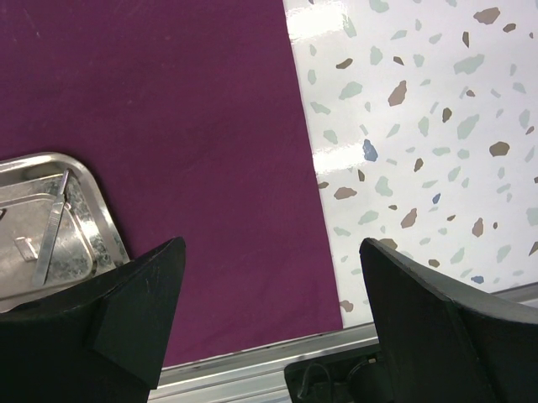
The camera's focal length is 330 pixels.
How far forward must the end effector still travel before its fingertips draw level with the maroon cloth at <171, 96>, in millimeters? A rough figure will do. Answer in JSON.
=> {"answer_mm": 157}
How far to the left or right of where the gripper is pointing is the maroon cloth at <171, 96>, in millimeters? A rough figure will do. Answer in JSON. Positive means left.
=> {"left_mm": 84}
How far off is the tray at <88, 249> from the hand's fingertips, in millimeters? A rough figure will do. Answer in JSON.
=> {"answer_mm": 236}
